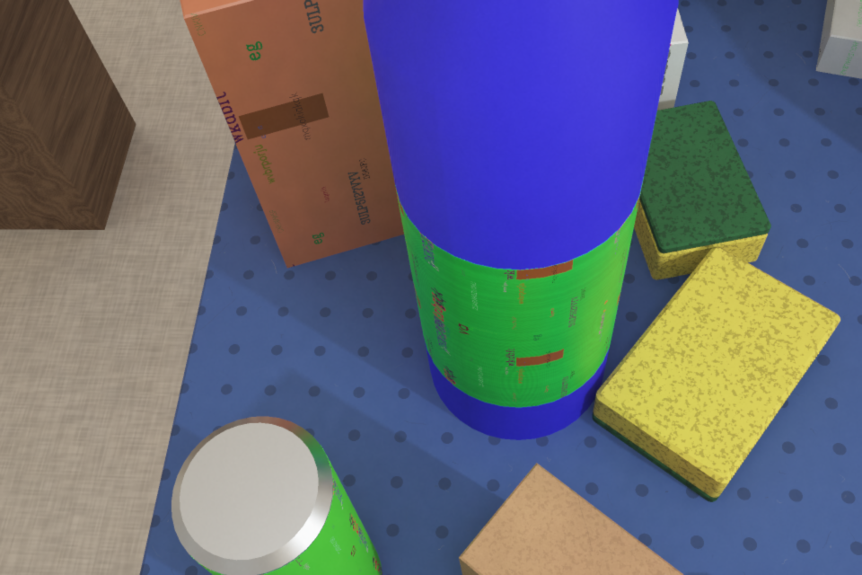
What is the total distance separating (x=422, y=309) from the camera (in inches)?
14.56

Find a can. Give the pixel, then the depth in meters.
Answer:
[268,505], 0.282 meters

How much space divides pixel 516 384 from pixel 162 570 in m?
0.19

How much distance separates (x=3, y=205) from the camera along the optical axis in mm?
1525

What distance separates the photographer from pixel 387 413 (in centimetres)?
43.9

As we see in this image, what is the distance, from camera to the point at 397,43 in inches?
9.26

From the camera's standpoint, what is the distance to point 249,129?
0.39 meters

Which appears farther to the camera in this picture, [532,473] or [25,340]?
[25,340]

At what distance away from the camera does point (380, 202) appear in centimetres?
46.3

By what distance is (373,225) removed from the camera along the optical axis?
0.48 m

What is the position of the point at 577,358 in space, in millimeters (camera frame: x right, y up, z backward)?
(60, -29, -365)

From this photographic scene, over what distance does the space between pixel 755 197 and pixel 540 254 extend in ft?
0.69

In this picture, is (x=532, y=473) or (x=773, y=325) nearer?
(x=532, y=473)

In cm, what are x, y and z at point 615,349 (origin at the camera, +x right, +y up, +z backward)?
(9.3, -3.1, -44.7)

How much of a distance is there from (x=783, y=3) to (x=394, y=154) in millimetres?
387

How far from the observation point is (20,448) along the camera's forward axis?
4.510ft

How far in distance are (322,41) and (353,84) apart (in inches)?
1.16

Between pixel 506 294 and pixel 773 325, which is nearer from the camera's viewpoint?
pixel 506 294
